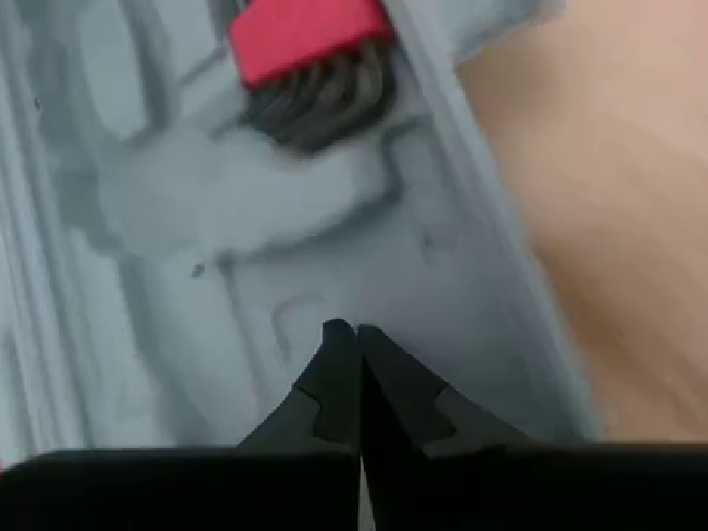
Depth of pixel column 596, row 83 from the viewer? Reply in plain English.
The distance from the camera to pixel column 596, row 83 is 9.8 centimetres.
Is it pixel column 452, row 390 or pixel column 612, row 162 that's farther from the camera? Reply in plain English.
Of the pair pixel column 452, row 390 and pixel column 612, row 162, the one farther out is pixel column 612, row 162.
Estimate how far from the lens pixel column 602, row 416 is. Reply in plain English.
The z-distance from the camera to pixel column 602, row 416 is 9.3 centimetres.
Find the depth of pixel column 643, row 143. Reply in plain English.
Along the camera's viewing axis, pixel column 643, row 143 is 9.5 centimetres out.
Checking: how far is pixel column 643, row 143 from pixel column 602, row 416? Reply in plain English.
The vector from pixel column 643, row 143 to pixel column 602, row 416 has a length of 5.2 centimetres.
